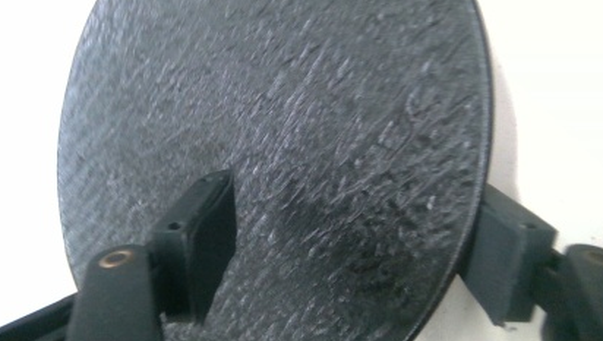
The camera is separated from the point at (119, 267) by 6cm.
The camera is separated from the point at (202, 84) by 14cm.
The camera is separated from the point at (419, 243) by 8cm.
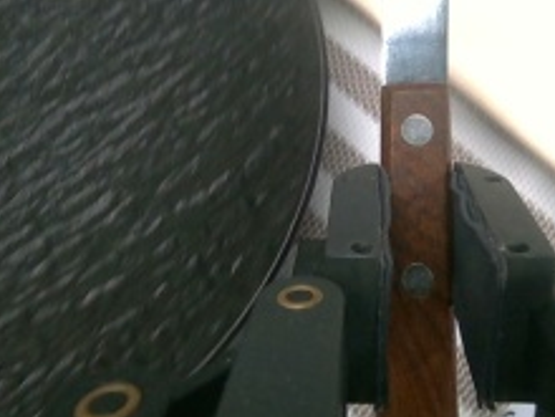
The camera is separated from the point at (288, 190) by 15cm.
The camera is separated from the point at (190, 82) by 17cm.
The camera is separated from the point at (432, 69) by 10cm.
